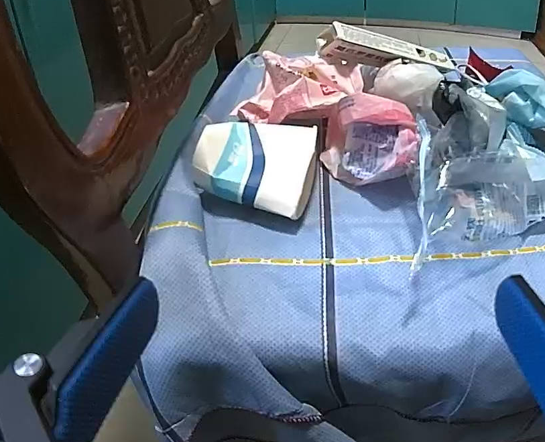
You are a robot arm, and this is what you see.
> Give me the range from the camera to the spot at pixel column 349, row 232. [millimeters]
310
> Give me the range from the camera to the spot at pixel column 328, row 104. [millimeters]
345
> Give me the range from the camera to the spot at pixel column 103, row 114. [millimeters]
275
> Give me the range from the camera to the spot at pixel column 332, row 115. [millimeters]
348
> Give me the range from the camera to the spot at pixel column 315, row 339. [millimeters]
256
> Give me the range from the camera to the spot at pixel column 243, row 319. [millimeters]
272
